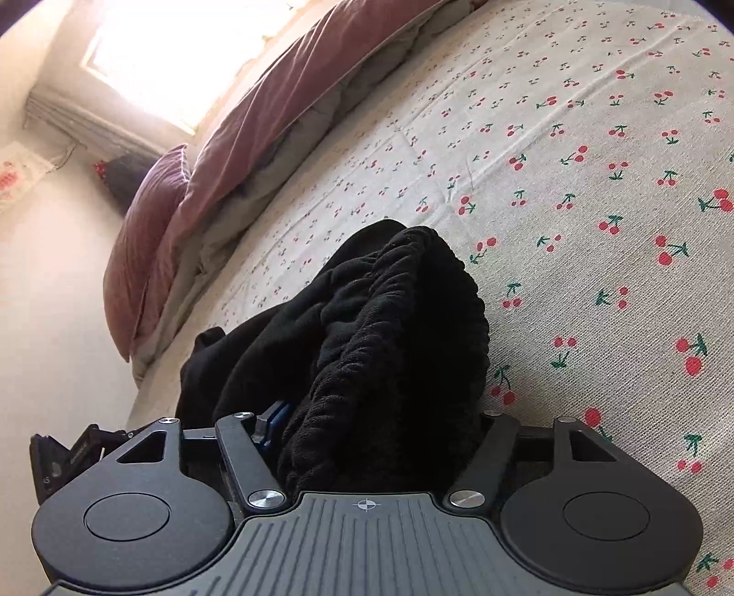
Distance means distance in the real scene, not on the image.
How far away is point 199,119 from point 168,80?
1.447 ft

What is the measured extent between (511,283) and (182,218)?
74.5 centimetres

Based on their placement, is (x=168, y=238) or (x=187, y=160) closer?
(x=168, y=238)

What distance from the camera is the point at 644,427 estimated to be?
0.259 feet

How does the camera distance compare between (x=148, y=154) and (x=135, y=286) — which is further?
(x=148, y=154)

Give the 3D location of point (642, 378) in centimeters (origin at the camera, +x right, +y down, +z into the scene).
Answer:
(9.2, 2.1, 8.7)

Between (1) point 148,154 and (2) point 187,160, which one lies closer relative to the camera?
(2) point 187,160

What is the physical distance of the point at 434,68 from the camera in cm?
38.7

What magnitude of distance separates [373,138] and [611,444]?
0.424 metres

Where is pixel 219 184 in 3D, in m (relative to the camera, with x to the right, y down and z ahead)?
(-0.308, -0.272, 0.625)

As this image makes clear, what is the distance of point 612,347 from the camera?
3.94 inches

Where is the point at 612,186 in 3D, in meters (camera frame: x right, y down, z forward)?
(0.116, -0.061, 0.123)

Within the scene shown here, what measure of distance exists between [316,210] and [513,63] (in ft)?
0.947

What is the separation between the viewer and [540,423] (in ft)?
0.359

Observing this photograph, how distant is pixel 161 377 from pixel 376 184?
740mm

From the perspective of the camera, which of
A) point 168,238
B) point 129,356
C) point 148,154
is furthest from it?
point 148,154

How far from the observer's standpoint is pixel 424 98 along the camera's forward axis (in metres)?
0.346

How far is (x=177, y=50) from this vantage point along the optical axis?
162.0 cm

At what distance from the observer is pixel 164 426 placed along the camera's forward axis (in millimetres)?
78

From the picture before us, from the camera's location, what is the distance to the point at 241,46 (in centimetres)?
173.4

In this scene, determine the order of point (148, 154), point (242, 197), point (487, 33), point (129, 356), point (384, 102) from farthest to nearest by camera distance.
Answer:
point (148, 154), point (129, 356), point (242, 197), point (384, 102), point (487, 33)

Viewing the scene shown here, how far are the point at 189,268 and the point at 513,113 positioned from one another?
0.770m

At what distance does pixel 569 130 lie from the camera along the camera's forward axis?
0.517ft
